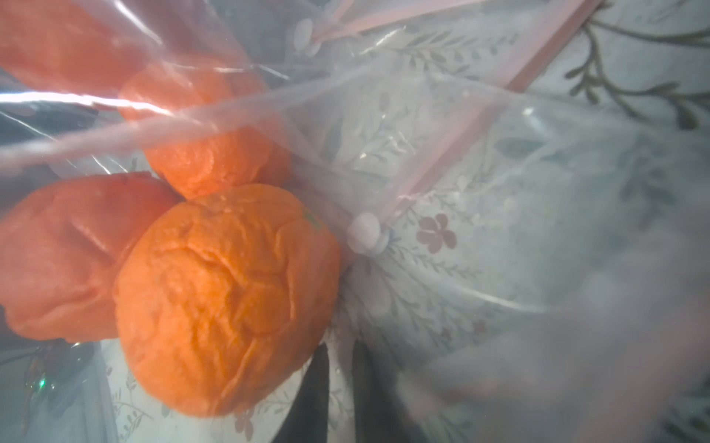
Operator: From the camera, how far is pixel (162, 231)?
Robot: 2.9 inches
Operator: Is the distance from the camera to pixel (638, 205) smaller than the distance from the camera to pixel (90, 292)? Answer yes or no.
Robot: Yes
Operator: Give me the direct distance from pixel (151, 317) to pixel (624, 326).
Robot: 4.8 inches
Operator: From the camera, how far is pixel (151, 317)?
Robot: 2.6 inches
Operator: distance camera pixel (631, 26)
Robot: 2.9 inches
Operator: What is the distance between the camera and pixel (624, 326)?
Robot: 2.5 inches
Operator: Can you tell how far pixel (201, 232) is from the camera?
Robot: 2.8 inches
